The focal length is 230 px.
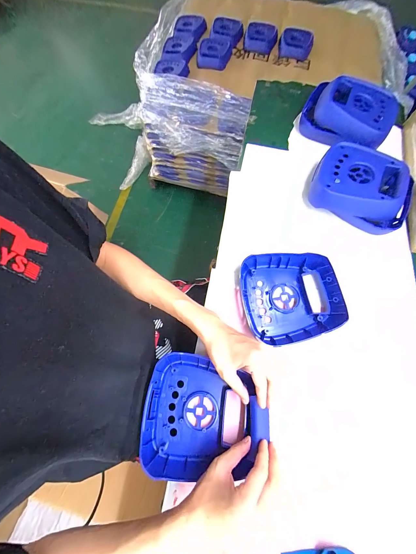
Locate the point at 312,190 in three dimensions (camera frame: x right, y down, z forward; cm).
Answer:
(22.8, -18.9, 50.2)

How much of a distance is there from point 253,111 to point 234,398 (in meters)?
0.691

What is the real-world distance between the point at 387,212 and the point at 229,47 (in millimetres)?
1542

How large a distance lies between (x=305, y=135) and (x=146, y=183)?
3.632ft

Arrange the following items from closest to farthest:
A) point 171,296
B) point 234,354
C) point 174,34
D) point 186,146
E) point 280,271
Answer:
1. point 234,354
2. point 171,296
3. point 280,271
4. point 186,146
5. point 174,34

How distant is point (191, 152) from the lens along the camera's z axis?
1.152 meters

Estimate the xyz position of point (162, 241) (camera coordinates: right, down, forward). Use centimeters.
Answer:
(-27.9, -21.6, 139.6)

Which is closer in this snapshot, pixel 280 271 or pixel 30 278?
pixel 30 278

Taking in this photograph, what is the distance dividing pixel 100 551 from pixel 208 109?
4.273 feet

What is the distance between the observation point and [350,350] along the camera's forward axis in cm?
54.4

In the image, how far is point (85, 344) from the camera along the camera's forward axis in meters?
0.273

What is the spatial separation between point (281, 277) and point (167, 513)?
15.34 inches

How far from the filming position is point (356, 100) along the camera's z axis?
1.921 ft

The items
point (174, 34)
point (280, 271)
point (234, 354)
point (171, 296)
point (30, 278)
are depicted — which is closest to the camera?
point (30, 278)

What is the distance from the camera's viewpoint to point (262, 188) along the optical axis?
0.643 metres

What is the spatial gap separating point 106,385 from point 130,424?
11.3cm

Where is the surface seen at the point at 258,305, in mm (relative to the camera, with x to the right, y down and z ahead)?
(96, 55, 433)

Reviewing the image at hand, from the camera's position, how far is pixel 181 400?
375mm

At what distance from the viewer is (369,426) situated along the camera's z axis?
469mm

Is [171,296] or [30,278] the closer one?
[30,278]

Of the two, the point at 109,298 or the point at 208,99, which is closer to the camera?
the point at 109,298

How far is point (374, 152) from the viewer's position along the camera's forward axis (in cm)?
49.6

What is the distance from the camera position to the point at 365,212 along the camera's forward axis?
18.48 inches
